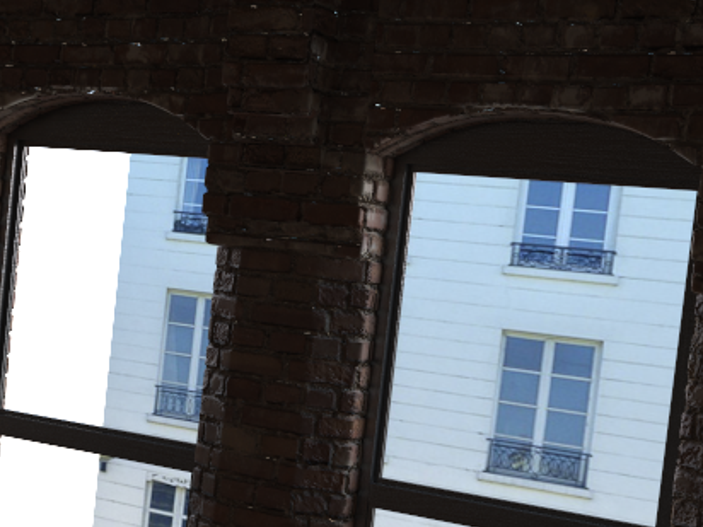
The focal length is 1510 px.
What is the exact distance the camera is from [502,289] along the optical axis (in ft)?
14.5

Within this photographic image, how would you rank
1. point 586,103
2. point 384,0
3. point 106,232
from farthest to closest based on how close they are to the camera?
point 106,232
point 384,0
point 586,103

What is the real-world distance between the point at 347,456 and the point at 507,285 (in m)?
0.68

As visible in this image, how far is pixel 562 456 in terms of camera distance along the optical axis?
14.2 ft

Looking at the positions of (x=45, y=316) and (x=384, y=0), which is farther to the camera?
(x=45, y=316)

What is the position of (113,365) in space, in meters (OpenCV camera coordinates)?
(-0.79, 0.34, 4.98)

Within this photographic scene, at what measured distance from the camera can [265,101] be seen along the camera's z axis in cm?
436

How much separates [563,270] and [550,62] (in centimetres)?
59

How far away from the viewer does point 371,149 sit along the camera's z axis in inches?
172

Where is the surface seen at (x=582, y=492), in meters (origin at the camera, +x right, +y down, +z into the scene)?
(0.64, 0.64, 4.28)

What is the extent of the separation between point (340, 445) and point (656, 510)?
91 centimetres

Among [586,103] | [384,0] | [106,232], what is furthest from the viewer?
[106,232]

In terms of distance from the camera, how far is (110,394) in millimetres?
4982

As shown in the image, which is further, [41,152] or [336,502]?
[41,152]

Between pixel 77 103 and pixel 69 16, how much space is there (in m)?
0.33

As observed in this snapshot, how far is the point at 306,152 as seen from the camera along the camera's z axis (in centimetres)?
439

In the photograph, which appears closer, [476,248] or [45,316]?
[476,248]

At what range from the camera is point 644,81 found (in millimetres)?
4038

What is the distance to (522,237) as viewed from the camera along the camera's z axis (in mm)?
4395

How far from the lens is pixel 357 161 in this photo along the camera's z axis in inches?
172

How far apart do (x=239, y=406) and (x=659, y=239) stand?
1311mm

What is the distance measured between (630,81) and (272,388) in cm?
135

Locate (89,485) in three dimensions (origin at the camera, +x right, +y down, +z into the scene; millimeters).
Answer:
(-875, 742, 4974)
